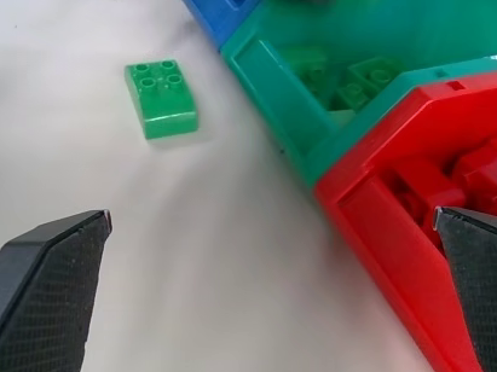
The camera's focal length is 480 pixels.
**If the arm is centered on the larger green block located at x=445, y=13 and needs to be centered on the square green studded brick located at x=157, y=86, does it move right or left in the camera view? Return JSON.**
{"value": "left"}

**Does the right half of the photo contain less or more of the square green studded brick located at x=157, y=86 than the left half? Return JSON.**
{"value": "less"}

